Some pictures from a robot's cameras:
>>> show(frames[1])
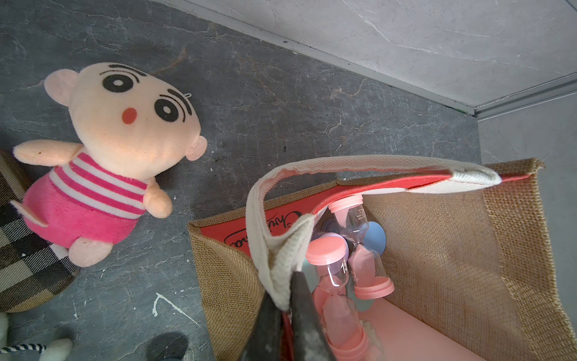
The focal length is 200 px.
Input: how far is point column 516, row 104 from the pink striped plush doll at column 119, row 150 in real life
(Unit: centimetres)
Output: 84.8 centimeters.
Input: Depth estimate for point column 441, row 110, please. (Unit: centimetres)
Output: 51.8 centimeters.
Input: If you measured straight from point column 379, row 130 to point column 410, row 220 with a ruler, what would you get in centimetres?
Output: 24.8 centimeters.
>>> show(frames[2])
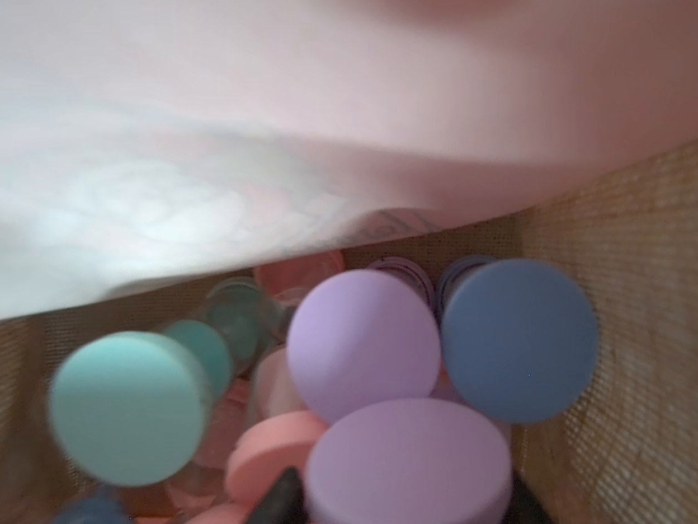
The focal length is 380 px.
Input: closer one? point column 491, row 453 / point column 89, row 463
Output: Point column 491, row 453.
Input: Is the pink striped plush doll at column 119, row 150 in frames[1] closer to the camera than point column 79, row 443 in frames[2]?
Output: No.
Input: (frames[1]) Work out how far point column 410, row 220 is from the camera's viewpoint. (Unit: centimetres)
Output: 22.3 centimeters.
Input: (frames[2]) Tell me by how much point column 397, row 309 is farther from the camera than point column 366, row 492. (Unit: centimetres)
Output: 2.6 centimeters.
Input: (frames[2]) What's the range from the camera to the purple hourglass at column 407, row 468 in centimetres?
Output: 7.8 centimeters.
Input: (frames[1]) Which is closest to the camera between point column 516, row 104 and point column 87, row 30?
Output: Point column 87, row 30.
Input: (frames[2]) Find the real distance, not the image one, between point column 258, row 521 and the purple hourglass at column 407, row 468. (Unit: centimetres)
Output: 3.1 centimeters.
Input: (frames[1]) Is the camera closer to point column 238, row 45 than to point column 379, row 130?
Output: Yes.
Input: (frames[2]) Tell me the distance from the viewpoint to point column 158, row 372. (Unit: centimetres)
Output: 11.1 centimeters.
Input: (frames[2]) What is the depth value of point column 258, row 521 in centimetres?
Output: 7.7 centimeters.
